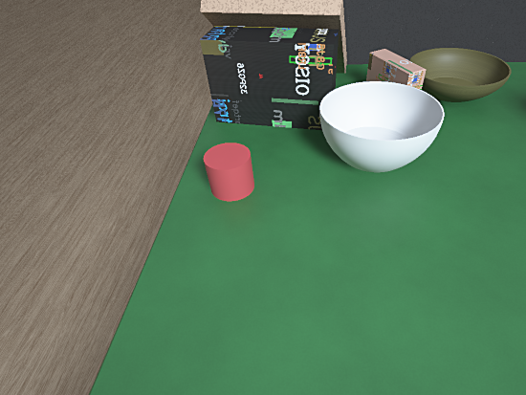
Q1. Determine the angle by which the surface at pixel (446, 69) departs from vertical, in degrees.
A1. 50

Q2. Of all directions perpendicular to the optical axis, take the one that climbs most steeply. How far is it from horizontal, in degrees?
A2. 49

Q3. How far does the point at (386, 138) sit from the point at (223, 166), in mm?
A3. 150

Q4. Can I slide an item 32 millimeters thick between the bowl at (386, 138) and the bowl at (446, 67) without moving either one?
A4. yes

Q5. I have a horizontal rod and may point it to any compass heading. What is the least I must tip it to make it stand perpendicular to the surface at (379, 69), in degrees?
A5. 0

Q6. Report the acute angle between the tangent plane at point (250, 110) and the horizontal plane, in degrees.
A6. 90

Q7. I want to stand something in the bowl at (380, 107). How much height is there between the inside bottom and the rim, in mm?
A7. 36

